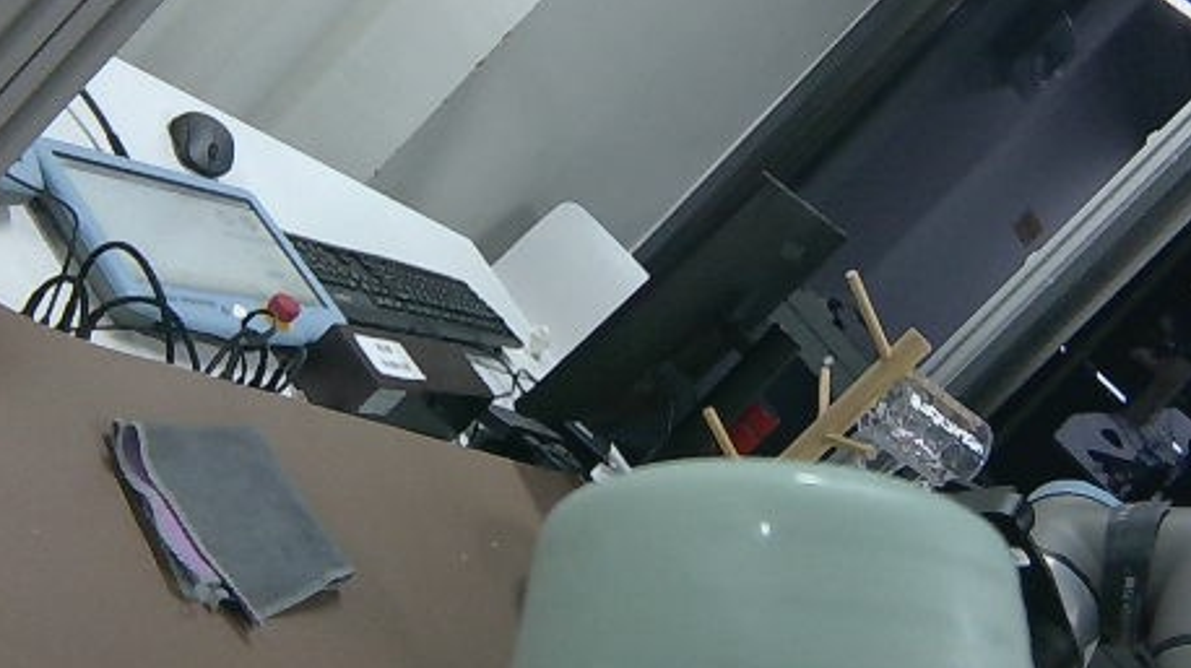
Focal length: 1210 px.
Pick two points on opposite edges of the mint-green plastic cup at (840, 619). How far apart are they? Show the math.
Actual size ≈ 4.9 cm
Edge pixels: (523, 619), (1023, 619)
Size in pixels = 1023 − 523 = 500 px
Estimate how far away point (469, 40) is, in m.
2.615
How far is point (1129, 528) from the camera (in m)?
0.828
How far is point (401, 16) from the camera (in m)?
2.707
